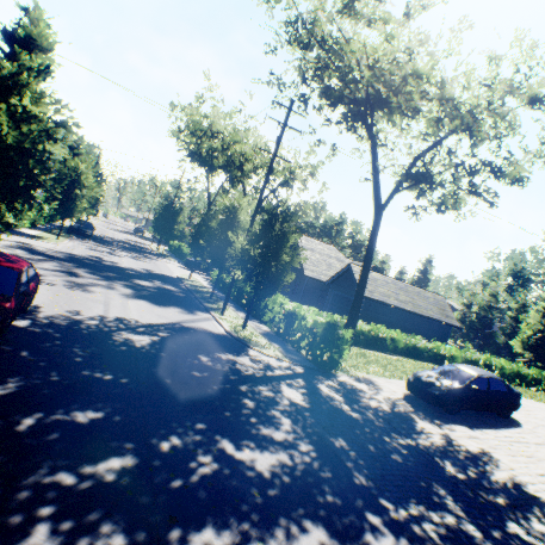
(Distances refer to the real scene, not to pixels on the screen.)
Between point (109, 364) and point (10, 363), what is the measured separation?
218 cm

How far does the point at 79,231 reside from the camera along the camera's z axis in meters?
36.3

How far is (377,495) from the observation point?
300 inches

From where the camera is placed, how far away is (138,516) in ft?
16.4

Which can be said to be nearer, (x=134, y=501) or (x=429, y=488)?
(x=134, y=501)

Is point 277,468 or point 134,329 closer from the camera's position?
point 277,468

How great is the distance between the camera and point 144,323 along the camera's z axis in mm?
14212

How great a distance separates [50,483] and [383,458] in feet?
23.9

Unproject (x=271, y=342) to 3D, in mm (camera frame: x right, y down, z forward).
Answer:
(-85, 3300, 17959)

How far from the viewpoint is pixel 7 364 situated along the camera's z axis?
25.5 feet

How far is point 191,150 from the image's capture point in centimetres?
5433

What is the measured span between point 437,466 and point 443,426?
3509mm

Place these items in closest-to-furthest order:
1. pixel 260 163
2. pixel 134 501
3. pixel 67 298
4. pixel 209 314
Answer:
pixel 134 501, pixel 67 298, pixel 209 314, pixel 260 163

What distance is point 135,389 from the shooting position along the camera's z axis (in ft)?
28.3

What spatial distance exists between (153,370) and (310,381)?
6108mm

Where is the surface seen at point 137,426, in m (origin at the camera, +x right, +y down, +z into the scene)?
(-2.54, 2.89, 7.14)

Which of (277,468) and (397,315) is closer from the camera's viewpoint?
(277,468)

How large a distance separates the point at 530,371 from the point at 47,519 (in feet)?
135

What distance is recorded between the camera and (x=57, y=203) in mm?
29202

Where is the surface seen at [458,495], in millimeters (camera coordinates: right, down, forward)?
(4196, 5048, 8834)

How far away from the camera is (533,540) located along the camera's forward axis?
8032mm

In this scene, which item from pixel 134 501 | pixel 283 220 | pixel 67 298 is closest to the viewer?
pixel 134 501

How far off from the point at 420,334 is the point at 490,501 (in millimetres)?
25764
